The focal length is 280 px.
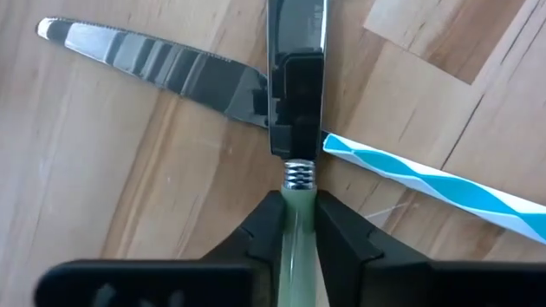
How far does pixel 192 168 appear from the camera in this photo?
0.11m

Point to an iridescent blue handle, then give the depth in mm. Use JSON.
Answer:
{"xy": [429, 185], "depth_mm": 98}

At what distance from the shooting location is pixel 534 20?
89mm

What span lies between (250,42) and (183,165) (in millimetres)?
51

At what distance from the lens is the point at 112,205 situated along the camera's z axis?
11.2 centimetres

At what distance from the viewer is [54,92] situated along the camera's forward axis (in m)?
0.10

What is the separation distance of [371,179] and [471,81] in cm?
4.7

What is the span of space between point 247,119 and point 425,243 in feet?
0.28

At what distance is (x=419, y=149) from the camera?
101 millimetres

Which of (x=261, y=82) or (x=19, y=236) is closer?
(x=261, y=82)

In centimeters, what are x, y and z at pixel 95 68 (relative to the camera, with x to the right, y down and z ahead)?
(-6.3, -3.0, 10.0)

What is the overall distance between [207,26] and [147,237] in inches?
3.34

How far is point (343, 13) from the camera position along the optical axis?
0.09m

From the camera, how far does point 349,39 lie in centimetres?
9.4

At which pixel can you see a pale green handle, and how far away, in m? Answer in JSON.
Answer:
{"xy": [298, 231], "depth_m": 0.097}

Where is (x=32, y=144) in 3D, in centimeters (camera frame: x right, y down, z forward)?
(-9.3, -0.3, 10.8)

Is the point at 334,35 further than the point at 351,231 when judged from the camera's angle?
Yes

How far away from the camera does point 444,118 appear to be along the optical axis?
0.10 m

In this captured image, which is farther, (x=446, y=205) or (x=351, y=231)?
(x=446, y=205)
